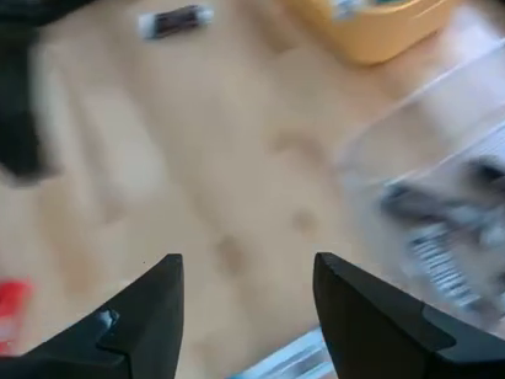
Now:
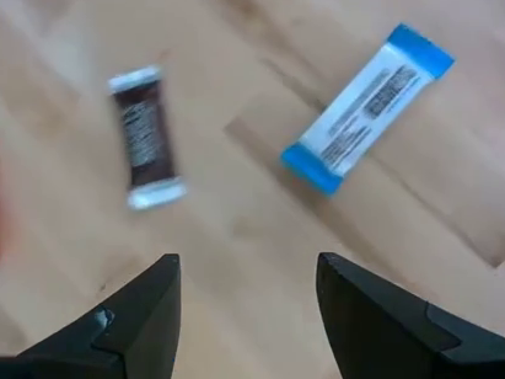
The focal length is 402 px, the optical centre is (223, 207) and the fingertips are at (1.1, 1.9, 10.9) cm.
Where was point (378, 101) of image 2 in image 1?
[302, 366]
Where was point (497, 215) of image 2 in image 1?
out of view
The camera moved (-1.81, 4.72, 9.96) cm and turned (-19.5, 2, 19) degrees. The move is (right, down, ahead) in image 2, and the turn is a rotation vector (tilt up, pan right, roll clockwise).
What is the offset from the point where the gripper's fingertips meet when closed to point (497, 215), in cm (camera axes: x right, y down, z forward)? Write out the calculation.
Match in image 1: out of view, so can't triangulate
Estimated depth ≈ 20.1 cm
Right of the camera = (x − centre x) × depth ÷ focal length = (497 − 223) × 20.1 ÷ 402 = 13.7 cm
Down from the camera = (y − centre y) × depth ÷ focal length = (215 − 207) × 20.1 ÷ 402 = 0.4 cm
From the fingertips = (right, down, depth) − fingertips = (13.7, 0.4, 20.1) − (1.1, 1.9, 10.9) = (12.6, -1.5, 9.2) cm
Would the fingertips close on that exact spot? no
